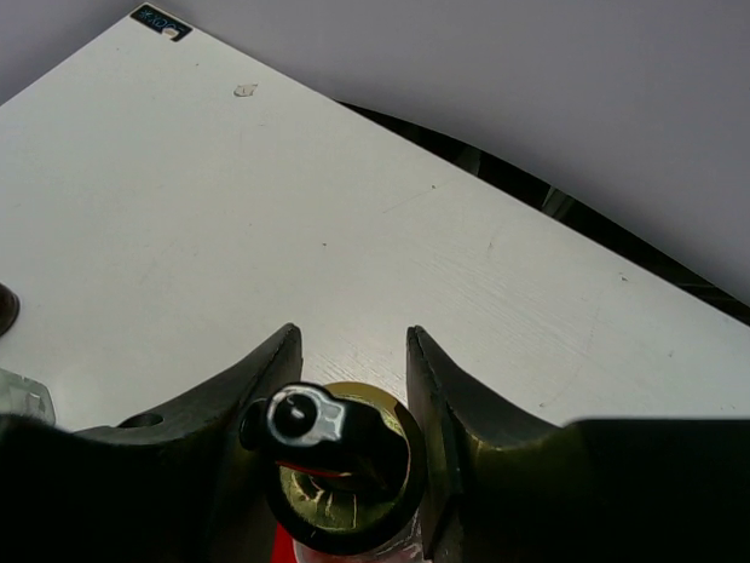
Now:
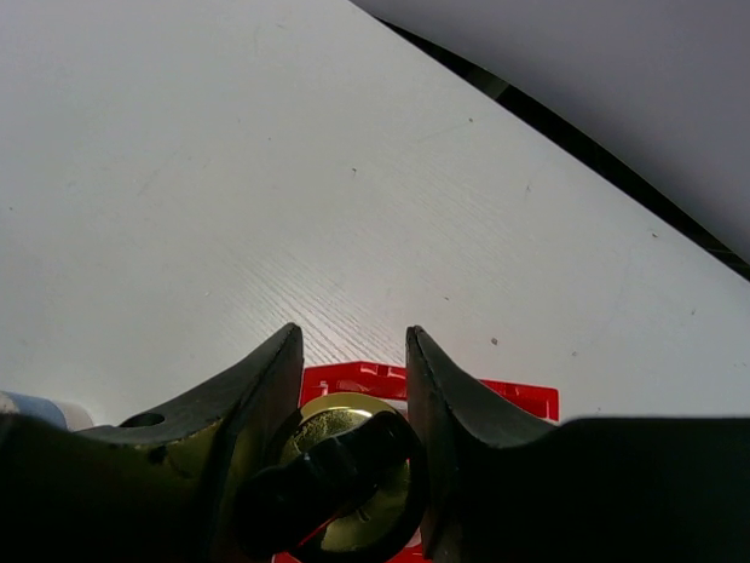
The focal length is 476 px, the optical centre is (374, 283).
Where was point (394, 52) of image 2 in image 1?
[363, 134]
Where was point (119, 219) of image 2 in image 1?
[122, 306]
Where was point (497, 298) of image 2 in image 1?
[461, 354]
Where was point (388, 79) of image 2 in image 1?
[357, 159]
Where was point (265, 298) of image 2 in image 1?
hidden
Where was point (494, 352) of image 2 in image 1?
hidden
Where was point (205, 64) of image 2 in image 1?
[198, 166]
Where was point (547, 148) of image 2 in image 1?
[509, 204]
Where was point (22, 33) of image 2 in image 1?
[58, 160]
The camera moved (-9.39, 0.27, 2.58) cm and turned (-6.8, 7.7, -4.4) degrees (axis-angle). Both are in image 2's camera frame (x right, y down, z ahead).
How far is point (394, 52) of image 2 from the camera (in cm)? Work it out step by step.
Same point in image 1: (363, 134)
Lens distortion: small
Corrected for the turn = (363, 134) rotated by (6.8, -7.7, 4.4) degrees = (311, 64)
Parallax in x = 311 - 394 = -83 px
Pixels from centre = 311 - 374 = -63 px
Depth = (focal length * move right - pixels from centre * move ahead) / parallax = (476 * (-9.39) - (-63) * 2.58) / (-83) = (-4469.64 - (-162.54)) / (-83) = -4307.1 / (-83) = 51.9 cm
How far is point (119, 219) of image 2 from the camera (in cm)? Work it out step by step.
Same point in image 1: (122, 306)
Lens distortion: small
Corrected for the turn = (122, 306) rotated by (6.8, -7.7, 4.4) degrees = (33, 225)
Parallax in x = 33 - 119 = -86 px
Pixels from centre = 33 - 374 = -341 px
Depth = (focal length * move right - pixels from centre * move ahead) / parallax = (476 * (-9.39) - (-341) * 2.58) / (-86) = (-4469.64 - (-879.78)) / (-86) = -3589.86 / (-86) = 41.7 cm
